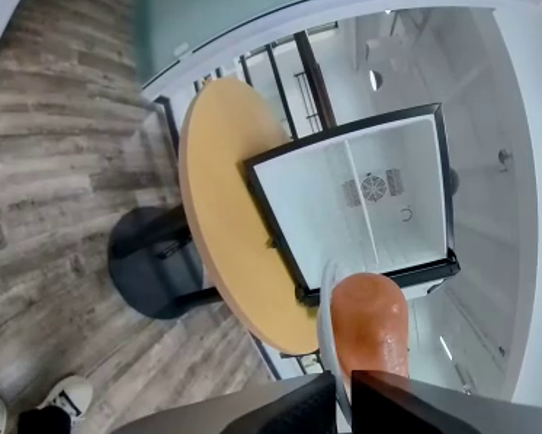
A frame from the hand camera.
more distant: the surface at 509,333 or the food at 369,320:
surface at 509,333
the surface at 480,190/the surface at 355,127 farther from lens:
surface at 480,190
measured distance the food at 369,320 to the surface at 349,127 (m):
0.452
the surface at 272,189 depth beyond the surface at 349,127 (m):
0.131
